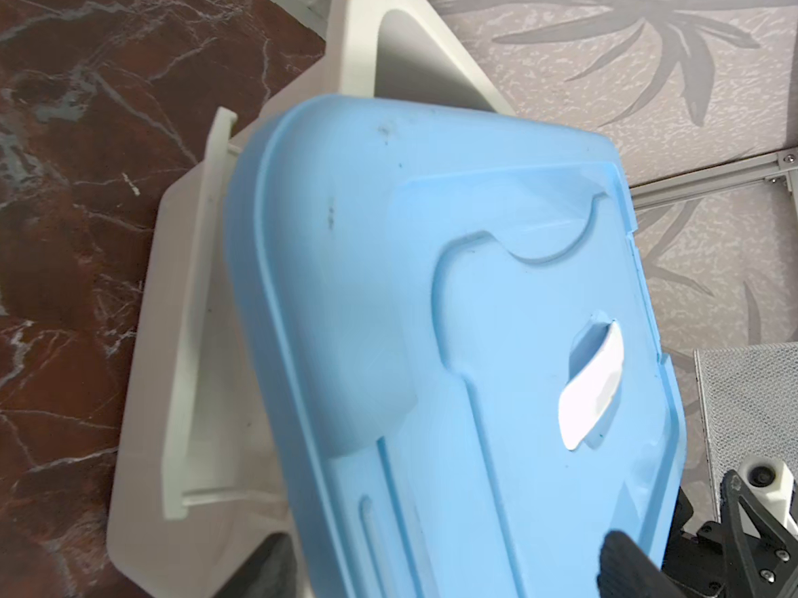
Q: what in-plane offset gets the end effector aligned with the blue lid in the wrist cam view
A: 4 mm to the left and 38 mm up
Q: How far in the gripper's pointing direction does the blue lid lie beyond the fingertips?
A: 68 mm
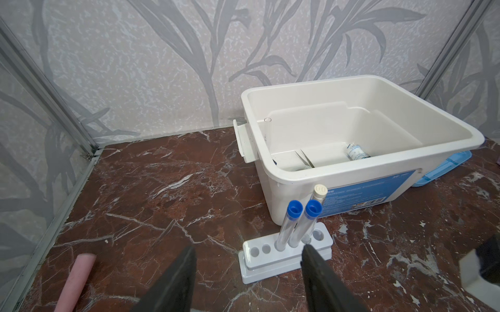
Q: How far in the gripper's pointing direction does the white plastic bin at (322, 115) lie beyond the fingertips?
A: 367 mm
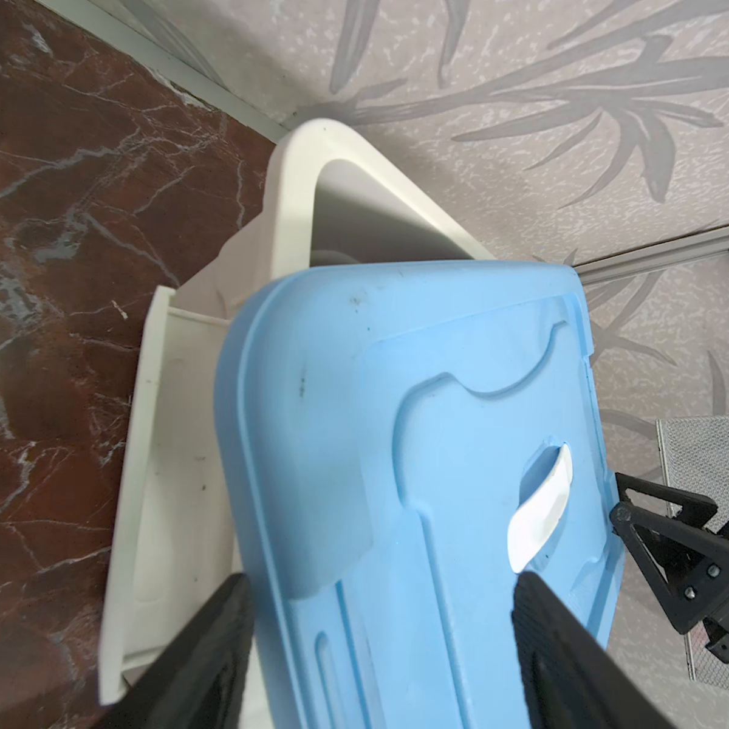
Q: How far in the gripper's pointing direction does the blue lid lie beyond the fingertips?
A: 64 mm
